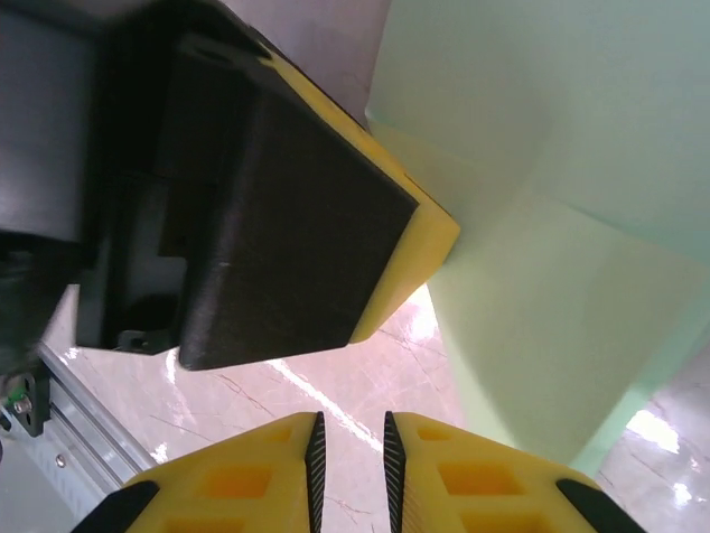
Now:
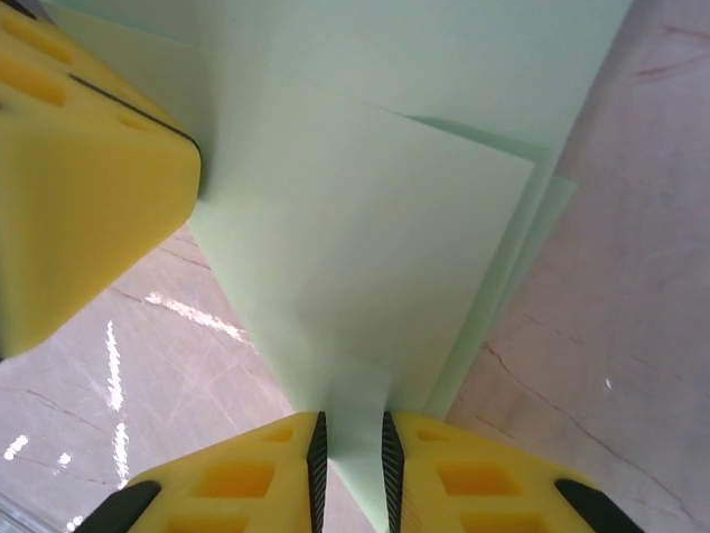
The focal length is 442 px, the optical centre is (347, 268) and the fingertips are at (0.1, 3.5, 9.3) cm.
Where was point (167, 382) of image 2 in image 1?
[356, 387]
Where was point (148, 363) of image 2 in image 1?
[344, 370]
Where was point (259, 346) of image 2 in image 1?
[451, 371]
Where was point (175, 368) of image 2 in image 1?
[368, 378]
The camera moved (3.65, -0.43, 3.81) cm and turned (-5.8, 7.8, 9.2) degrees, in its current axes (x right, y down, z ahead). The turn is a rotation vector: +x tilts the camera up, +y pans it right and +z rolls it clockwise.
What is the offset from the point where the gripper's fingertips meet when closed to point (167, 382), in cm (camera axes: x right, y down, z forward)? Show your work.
In image 1: (356, 387)
Lens distortion: small
Without the rotation = (356, 387) rotated by (5.8, -7.8, -9.2) degrees = (311, 342)
Disparity in x = 311 - 167 = 144 px
Pixels from centre = 311 - 347 = -36 px
Depth = (focal length * move right - pixels from centre * move ahead) / disparity = (442 * 3.65 - (-36) * 3.81) / 144 = (1613.3 - (-137.16)) / 144 = 1750.46 / 144 = 12.2 cm
Right of the camera = (x - centre x) * depth / focal length = (167 - 347) * 12.2 / 442 = -5.0 cm
Down from the camera = (y - centre y) * depth / focal length = (382 - 268) * 12.2 / 442 = 3.1 cm
Offset = (right, down, depth) - fingertips = (-5.0, 3.1, 12.2) - (0.1, 3.5, 9.3) = (-5.1, -0.4, 2.9) cm
Between the fingers? no
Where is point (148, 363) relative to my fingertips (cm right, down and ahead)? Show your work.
In image 1: (344, 370)
Lens distortion: small
Without the rotation = (344, 370) rotated by (5.8, -7.8, -9.2) degrees = (297, 329)
Disparity in x = 297 - 148 = 149 px
Pixels from centre = 297 - 347 = -50 px
Depth = (focal length * move right - pixels from centre * move ahead) / disparity = (442 * 3.65 - (-50) * 3.81) / 149 = (1613.3 - (-190.5)) / 149 = 1803.8 / 149 = 12.1 cm
Right of the camera = (x - centre x) * depth / focal length = (148 - 347) * 12.1 / 442 = -5.4 cm
Down from the camera = (y - centre y) * depth / focal length = (363 - 268) * 12.1 / 442 = 2.6 cm
Offset = (right, down, depth) - fingertips = (-5.4, 2.6, 12.1) - (0.1, 3.5, 9.3) = (-5.5, -0.9, 2.8) cm
Between the fingers? no
